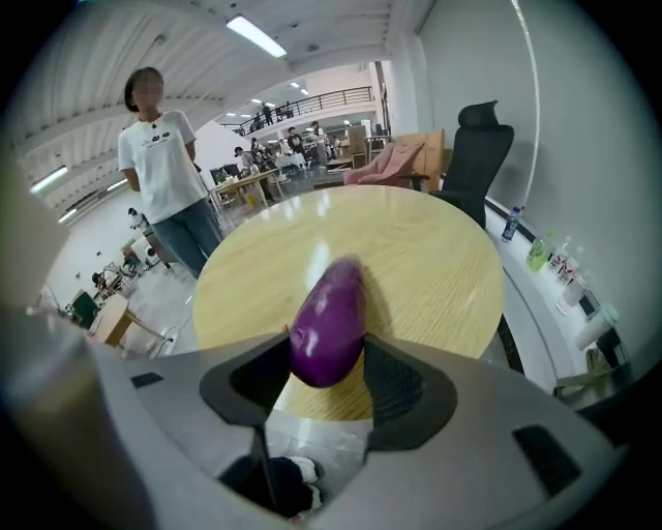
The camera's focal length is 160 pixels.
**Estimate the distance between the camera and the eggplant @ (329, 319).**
From where the picture was taken, the eggplant @ (329, 319) is about 3.6 inches away.

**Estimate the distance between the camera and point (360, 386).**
From where the picture was taken, point (360, 386) is about 4.3 inches away.

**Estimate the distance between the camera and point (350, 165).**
From where the picture was taken, point (350, 165) is about 142.7 inches away.

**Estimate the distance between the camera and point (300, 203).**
From where the picture was taken, point (300, 203) is about 18.6 inches away.

